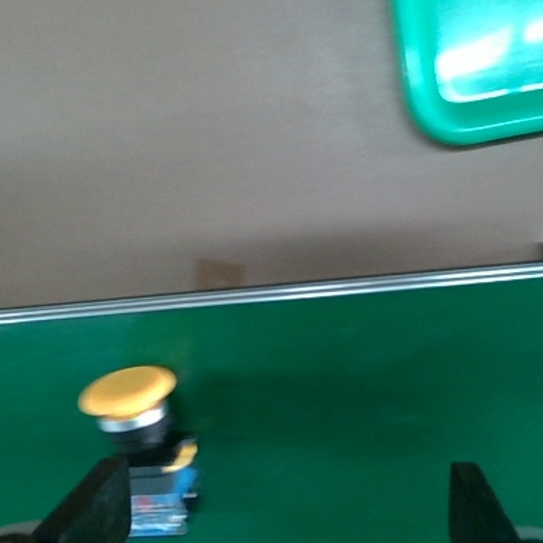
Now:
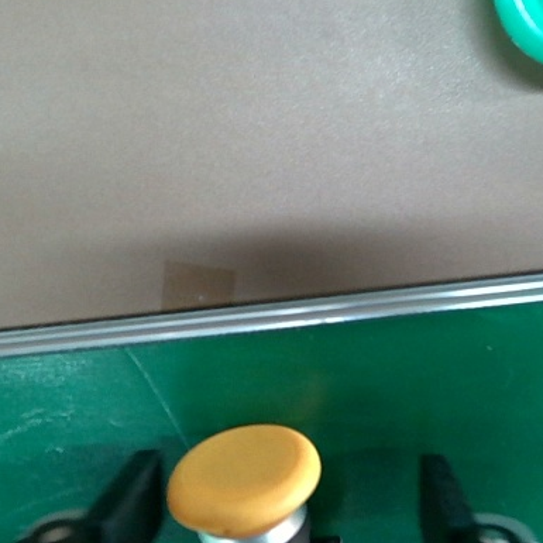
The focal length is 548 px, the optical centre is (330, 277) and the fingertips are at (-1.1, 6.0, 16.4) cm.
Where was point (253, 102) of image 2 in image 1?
[256, 154]
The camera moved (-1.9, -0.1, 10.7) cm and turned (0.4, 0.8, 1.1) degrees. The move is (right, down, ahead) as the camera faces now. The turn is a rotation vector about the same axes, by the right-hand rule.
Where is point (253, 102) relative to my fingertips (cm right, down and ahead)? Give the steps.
In image 1: (256, 154)
Lens distortion: small
Corrected for the turn = (256, 154) rotated by (-0.4, -0.8, -1.1) degrees = (246, 159)
Parallax in y = 159 - 102 = 57 px
Pixels from centre = 159 - 277 = -118 px
Depth = (focal length * move down - pixels from centre * move ahead) / parallax = (548 * (-0.1) - (-118) * 10.7) / 57 = (-54.8 - (-1262.6)) / 57 = 1207.8 / 57 = 21.2 cm
Right of the camera = (x - centre x) * depth / focal length = (253 - 330) * 21.2 / 548 = -3.0 cm
Down from the camera = (y - centre y) * depth / focal length = (102 - 277) * 21.2 / 548 = -6.8 cm
From the fingertips = (right, down, depth) - fingertips = (-3.0, -6.8, 21.2) - (-1.1, 6.0, 16.4) = (-1.9, -12.8, 4.8) cm
Between the fingers? no
